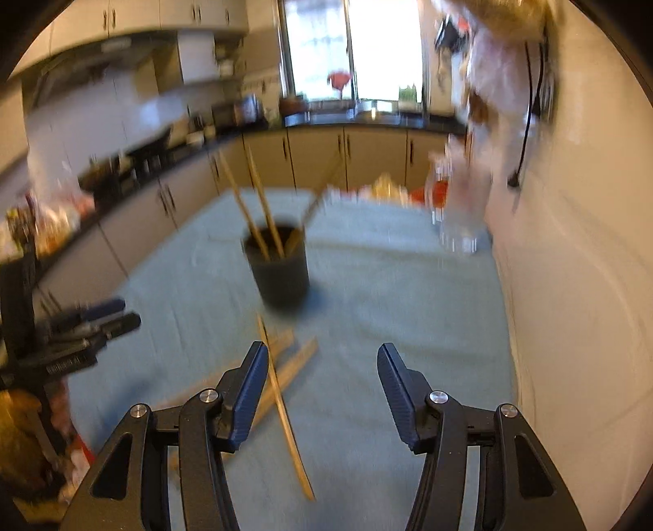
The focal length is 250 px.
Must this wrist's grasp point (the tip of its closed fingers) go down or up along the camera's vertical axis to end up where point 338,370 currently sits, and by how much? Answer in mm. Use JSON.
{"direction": "down", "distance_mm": 65}

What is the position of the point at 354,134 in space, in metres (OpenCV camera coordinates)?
(0.188, -0.844, 1.255)

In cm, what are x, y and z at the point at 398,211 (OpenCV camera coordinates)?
(16.9, -15.5, 52.3)

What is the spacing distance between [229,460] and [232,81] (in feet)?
8.215

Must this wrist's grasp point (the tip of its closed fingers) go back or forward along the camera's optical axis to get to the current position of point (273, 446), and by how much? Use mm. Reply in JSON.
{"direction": "forward", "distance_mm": 83}

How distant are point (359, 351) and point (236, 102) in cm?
172.0

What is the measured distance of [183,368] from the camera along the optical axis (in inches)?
11.11

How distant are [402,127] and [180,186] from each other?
4.072 feet

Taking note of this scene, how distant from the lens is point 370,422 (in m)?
0.225

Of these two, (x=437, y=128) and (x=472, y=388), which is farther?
(x=437, y=128)

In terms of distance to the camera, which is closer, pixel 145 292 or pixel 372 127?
pixel 145 292

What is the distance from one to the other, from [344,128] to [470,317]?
1327mm

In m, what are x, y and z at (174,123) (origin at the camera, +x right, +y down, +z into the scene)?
(-1.118, -1.206, 1.379)

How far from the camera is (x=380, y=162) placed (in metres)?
1.320

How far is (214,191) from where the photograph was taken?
137.6cm

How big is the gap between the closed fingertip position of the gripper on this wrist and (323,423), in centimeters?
14.8

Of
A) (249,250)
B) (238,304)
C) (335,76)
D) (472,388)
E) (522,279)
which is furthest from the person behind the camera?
(335,76)

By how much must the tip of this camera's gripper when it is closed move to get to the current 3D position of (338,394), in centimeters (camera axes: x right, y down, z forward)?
(1.8, 8.6, 12.4)

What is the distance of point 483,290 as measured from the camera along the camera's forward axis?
1.109 ft

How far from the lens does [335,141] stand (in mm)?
1319

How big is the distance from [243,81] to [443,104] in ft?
5.401

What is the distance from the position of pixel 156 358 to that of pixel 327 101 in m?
2.103

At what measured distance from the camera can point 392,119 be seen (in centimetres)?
122.8

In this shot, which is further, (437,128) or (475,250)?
(437,128)

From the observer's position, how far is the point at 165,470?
5.6 cm

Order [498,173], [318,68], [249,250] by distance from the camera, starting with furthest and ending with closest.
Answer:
[318,68] → [498,173] → [249,250]

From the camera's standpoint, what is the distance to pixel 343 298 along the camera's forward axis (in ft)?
1.162
